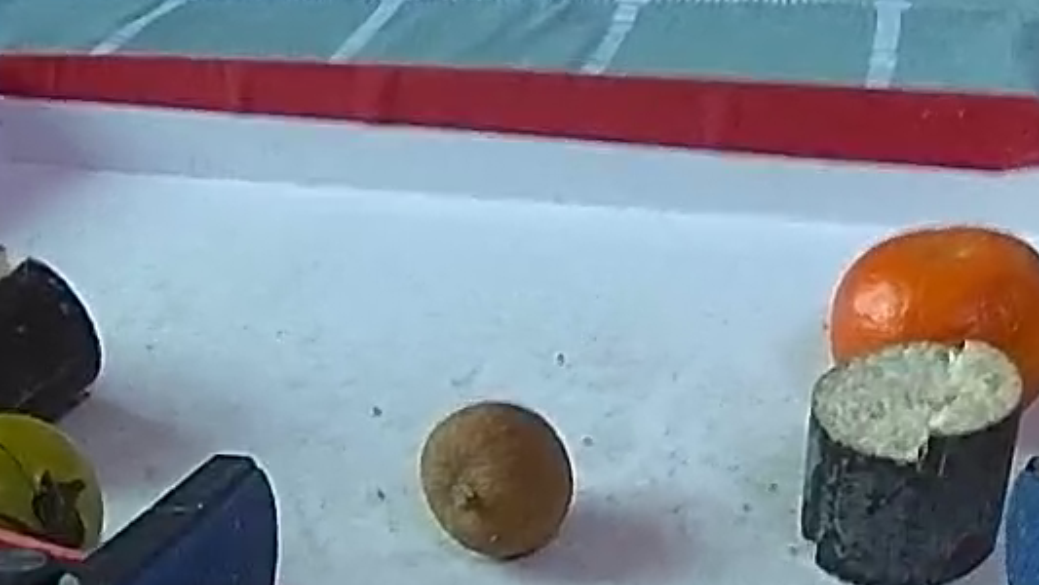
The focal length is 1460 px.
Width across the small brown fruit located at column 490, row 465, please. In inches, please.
1.0 inches
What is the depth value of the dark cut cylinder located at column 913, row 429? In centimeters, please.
22.3 centimeters
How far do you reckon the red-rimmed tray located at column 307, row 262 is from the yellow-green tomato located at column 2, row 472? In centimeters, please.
13.1 centimeters
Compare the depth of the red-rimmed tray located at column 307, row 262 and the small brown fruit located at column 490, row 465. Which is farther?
the red-rimmed tray
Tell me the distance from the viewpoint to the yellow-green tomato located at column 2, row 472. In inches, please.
8.6 inches
